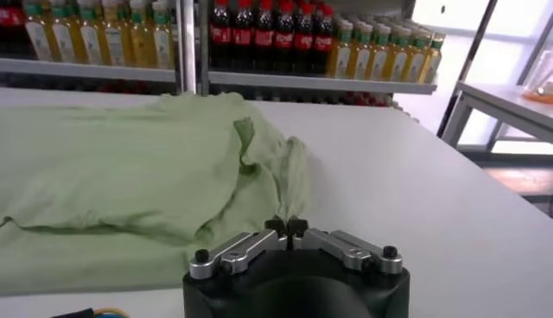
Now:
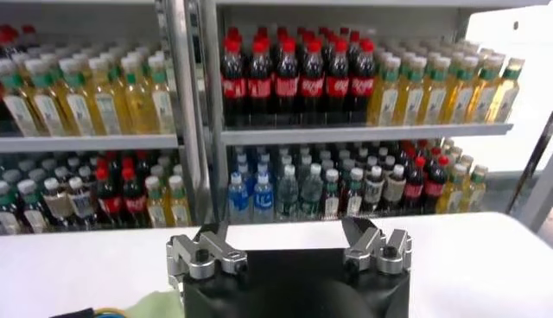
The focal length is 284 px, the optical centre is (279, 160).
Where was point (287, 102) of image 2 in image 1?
[263, 51]
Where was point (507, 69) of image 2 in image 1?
[433, 41]
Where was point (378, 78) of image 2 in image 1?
[336, 38]
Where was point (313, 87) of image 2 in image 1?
[284, 40]
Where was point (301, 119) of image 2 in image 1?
[273, 67]
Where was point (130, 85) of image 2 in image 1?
[136, 24]
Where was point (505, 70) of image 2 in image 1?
[432, 42]
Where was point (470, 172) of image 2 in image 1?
hidden
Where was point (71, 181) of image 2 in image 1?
hidden
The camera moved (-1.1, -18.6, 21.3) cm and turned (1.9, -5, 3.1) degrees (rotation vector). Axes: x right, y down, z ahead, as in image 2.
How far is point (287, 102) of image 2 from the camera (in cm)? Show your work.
Match in image 1: (263, 51)
Lens distortion: small
With the camera's turn undone = (263, 51) rotated by (-1.9, 5, -3.1) degrees = (282, 62)
Parallax in y = 62 - 102 = -40 px
Pixels from centre = 62 - 160 = -98 px
Depth = (focal length * move down - pixels from centre * move ahead) / parallax = (284 * (-18.6) - (-98) * 21.3) / (-40) = (-5282.4 - (-2087.4)) / (-40) = -3195 / (-40) = 79.9 cm
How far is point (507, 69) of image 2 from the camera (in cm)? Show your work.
Match in image 1: (433, 41)
Lens distortion: small
With the camera's turn undone = (433, 41) rotated by (-1.9, 5, -3.1) degrees = (457, 37)
Parallax in x = 457 - 507 = -50 px
Pixels from centre = 457 - 279 = 178 px
Depth = (focal length * move right - pixels from centre * move ahead) / parallax = (284 * (-1.1) - 178 * 21.3) / (-50) = (-312.4 - 3791.4) / (-50) = -4103.8 / (-50) = 82.1 cm
